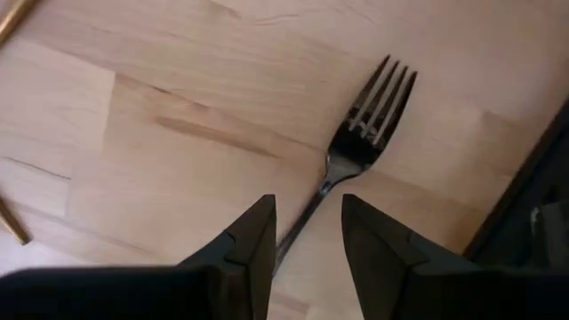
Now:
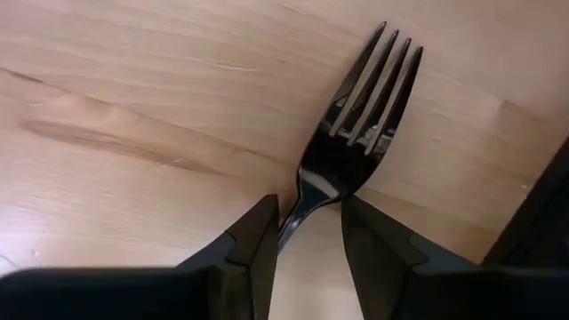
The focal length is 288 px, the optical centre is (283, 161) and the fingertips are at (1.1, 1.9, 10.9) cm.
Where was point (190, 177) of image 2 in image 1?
[255, 158]
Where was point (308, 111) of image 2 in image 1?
[336, 114]
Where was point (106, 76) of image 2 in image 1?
[208, 90]
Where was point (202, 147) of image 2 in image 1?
[264, 137]
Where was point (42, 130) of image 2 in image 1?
[165, 123]
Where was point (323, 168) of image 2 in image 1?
[344, 153]
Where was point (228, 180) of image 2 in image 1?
[280, 160]
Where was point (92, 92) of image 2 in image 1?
[198, 99]
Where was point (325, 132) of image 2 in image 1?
[347, 128]
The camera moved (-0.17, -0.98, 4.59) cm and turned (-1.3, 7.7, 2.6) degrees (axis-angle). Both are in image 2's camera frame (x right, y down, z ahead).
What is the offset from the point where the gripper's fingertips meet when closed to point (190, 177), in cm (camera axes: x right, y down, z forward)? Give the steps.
In image 1: (255, 158)
Lens distortion: small
With the camera's turn undone = (255, 158) rotated by (1.3, -7.7, -2.6) degrees = (215, 154)
Parallax in x = 215 − 190 = 25 px
Pixels from centre = 215 − 283 = -68 px
Depth = (focal length × move right − pixels from centre × move ahead) ÷ parallax = (288 × (-0.17) − (-68) × 4.59) ÷ 25 = (-48.96 − (-312.12)) ÷ 25 = 263.16 ÷ 25 = 10.5 cm
Right of the camera = (x − centre x) × depth ÷ focal length = (190 − 283) × 10.5 ÷ 288 = -3.4 cm
Down from the camera = (y − centre y) × depth ÷ focal length = (177 − 161) × 10.5 ÷ 288 = 0.6 cm
Offset = (right, down, depth) − fingertips = (-3.4, 0.6, 10.5) − (1.1, 1.9, 10.9) = (-4.5, -1.3, -0.4) cm
Between the fingers? maybe
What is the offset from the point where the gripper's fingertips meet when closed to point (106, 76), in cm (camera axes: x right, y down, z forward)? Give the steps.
In image 1: (208, 90)
Lens distortion: small
With the camera's turn undone = (208, 90) rotated by (1.3, -7.7, -2.6) degrees = (161, 84)
Parallax in x = 161 − 106 = 55 px
Pixels from centre = 161 − 283 = -122 px
Depth = (focal length × move right − pixels from centre × move ahead) ÷ parallax = (288 × (-0.17) − (-122) × 4.59) ÷ 55 = (-48.96 − (-559.98)) ÷ 55 = 511.02 ÷ 55 = 9.3 cm
Right of the camera = (x − centre x) × depth ÷ focal length = (106 − 283) × 9.3 ÷ 288 = -5.7 cm
Down from the camera = (y − centre y) × depth ÷ focal length = (76 − 161) × 9.3 ÷ 288 = -2.7 cm
Offset = (right, down, depth) − fingertips = (-5.7, -2.7, 9.3) − (1.1, 1.9, 10.9) = (-6.8, -4.6, -1.6) cm
Between the fingers? no
